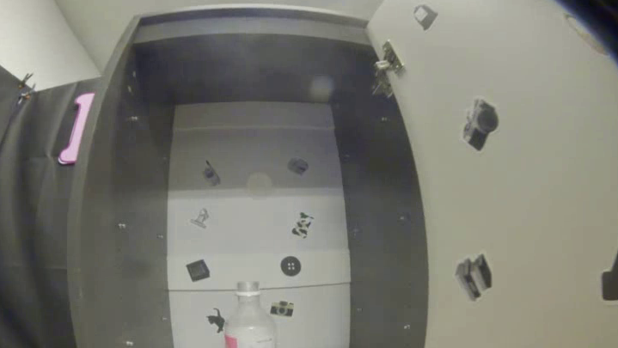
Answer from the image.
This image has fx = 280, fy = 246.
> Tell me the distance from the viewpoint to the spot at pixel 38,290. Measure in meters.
0.115
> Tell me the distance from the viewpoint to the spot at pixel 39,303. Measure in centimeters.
11.1
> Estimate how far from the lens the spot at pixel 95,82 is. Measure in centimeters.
21.1
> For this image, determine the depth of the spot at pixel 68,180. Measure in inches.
6.5
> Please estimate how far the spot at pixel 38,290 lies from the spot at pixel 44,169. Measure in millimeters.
120
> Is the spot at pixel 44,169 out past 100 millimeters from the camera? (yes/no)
Yes
